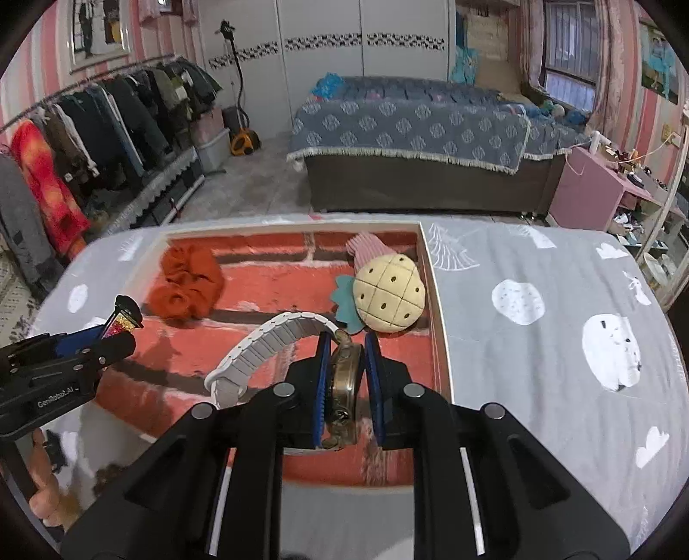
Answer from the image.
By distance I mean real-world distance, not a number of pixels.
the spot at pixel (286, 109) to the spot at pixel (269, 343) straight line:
3.41 m
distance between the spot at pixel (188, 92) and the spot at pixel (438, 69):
2.68 m
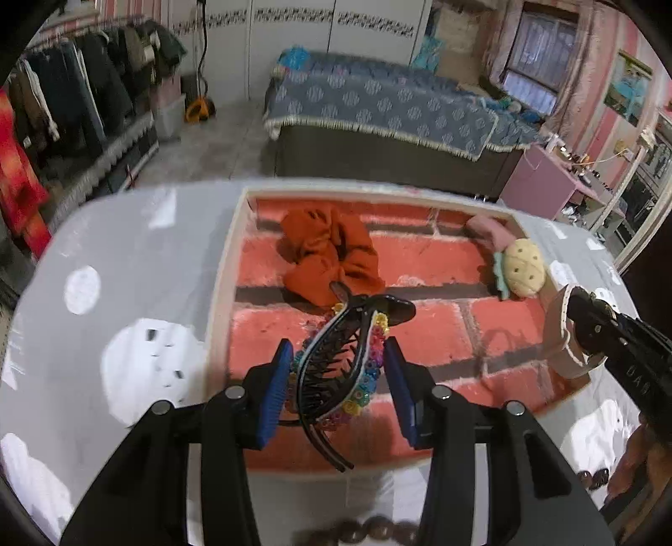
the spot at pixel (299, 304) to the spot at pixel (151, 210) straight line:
0.22 m
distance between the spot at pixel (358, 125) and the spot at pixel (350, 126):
0.04 m
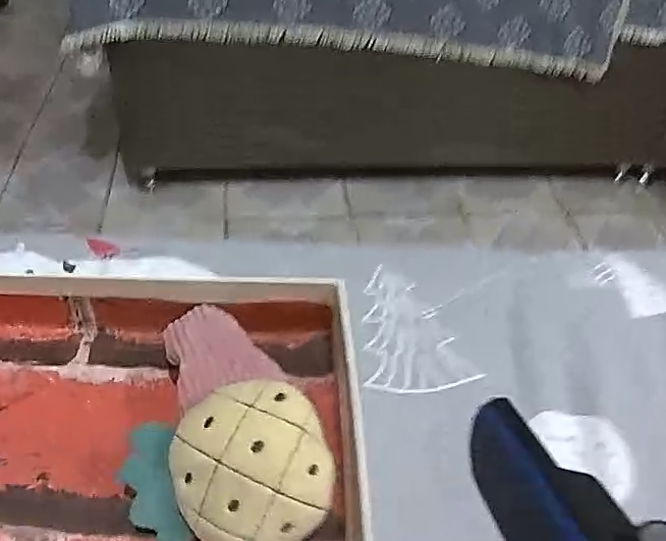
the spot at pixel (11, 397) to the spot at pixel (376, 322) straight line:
0.17 m
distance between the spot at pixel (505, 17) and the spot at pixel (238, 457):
1.38 m
